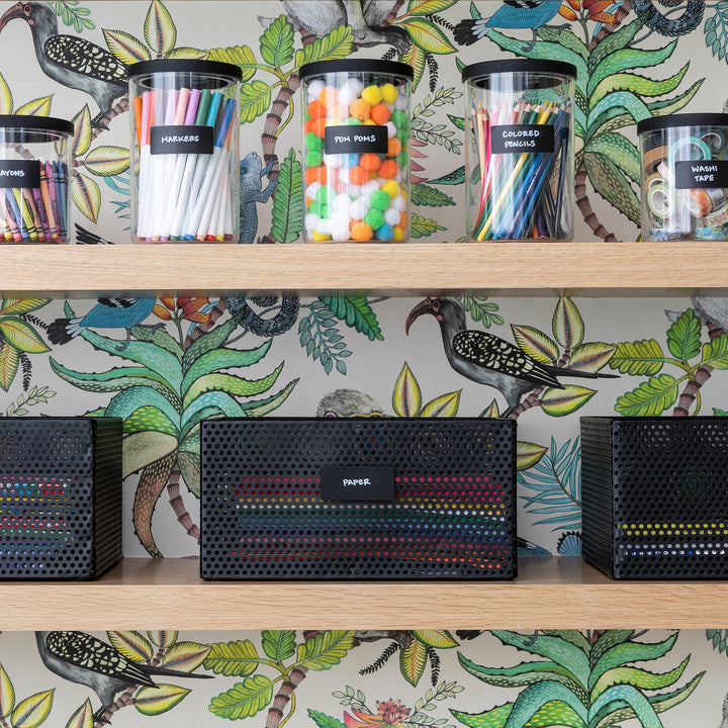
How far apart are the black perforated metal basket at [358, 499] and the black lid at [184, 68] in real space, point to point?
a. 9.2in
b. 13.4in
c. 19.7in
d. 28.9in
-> c
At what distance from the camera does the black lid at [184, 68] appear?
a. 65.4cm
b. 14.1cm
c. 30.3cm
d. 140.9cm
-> d
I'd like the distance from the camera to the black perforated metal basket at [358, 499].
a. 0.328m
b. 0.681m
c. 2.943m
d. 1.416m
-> d
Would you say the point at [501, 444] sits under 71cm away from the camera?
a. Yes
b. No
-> b
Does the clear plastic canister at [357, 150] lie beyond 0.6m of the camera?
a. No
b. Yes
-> b
